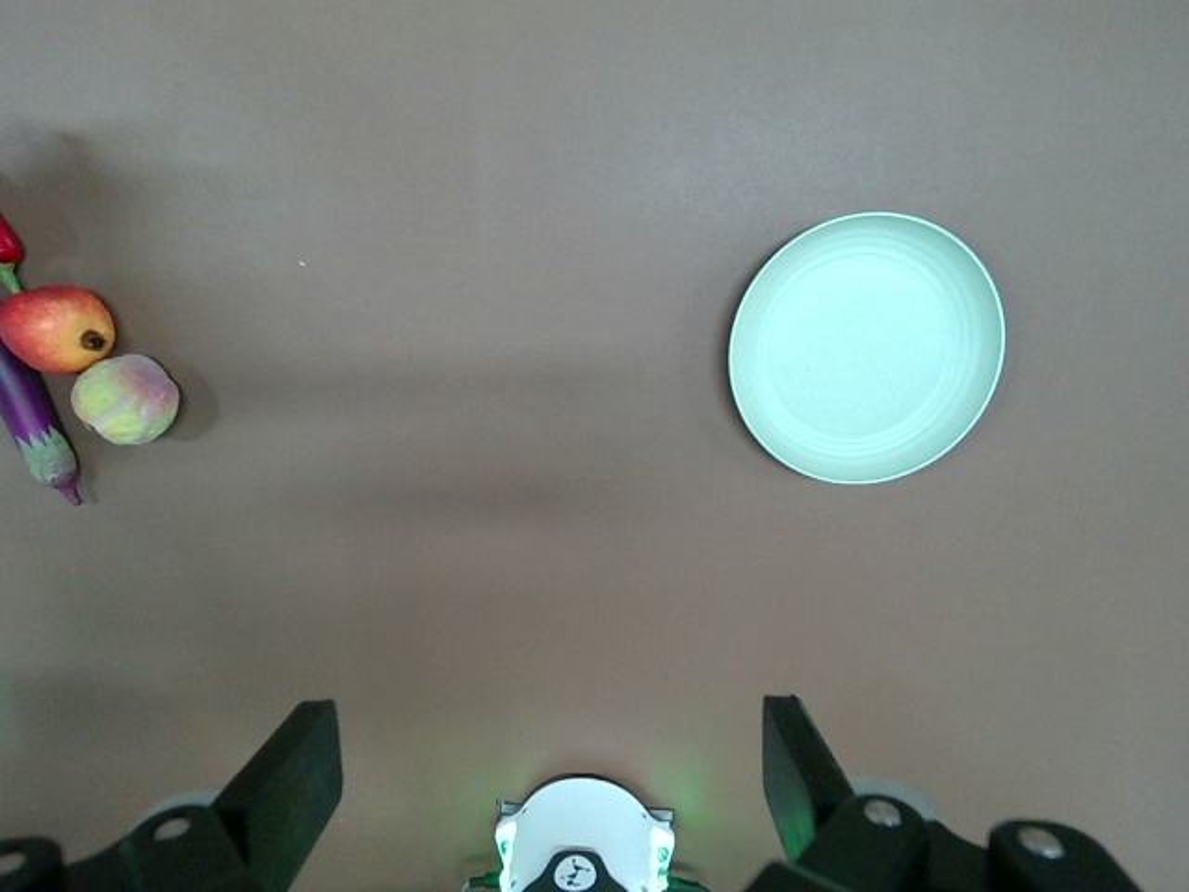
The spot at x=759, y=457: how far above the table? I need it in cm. approximately 0.0 cm
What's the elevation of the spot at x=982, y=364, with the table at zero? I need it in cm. approximately 1.7 cm
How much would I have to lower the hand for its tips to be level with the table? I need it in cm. approximately 48.2 cm
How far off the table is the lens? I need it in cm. approximately 62.2 cm
